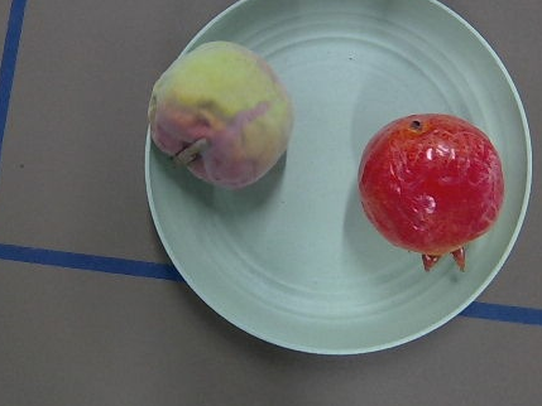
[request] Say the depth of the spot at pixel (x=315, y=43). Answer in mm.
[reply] 366 millimeters or so.
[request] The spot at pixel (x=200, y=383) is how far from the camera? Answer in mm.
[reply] Looks like 374 millimeters.
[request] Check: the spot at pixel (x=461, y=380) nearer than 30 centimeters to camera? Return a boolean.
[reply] false
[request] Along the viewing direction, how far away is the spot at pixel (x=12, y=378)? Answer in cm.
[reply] The spot at pixel (x=12, y=378) sits about 37.8 centimeters away.
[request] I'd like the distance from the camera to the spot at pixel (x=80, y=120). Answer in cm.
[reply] Close to 37.9 centimeters.
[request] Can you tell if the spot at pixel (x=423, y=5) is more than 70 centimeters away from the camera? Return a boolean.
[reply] false
